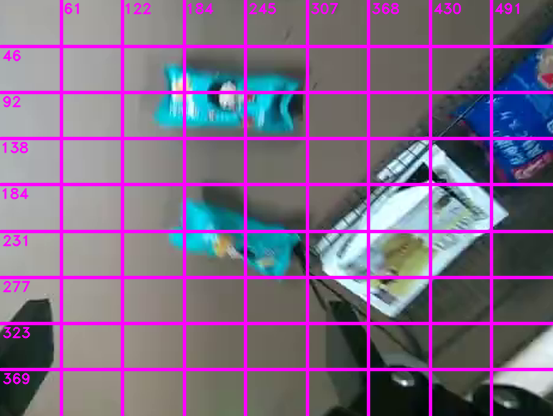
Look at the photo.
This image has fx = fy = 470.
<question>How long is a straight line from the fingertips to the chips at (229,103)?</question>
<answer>~10.8 inches</answer>
